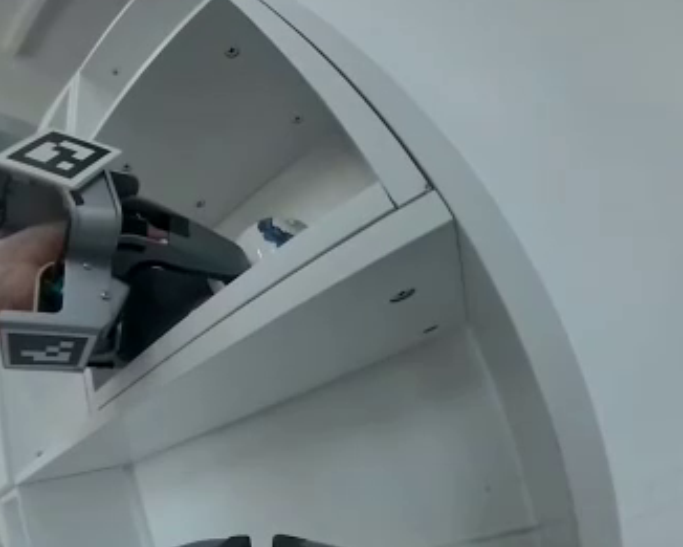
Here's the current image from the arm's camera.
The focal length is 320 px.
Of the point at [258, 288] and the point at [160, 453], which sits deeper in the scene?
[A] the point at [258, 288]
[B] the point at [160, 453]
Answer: B
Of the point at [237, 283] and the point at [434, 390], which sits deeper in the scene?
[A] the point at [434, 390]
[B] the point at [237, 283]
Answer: A
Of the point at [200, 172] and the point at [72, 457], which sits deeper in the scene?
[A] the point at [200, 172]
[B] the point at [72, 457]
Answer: A
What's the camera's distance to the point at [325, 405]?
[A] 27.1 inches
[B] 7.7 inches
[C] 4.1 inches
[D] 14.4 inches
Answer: D
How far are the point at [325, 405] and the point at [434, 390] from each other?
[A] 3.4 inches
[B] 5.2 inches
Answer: B
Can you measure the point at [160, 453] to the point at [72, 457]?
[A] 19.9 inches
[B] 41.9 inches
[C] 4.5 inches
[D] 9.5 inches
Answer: D
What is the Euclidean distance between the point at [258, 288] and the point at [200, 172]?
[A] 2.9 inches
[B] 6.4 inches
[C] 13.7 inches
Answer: C
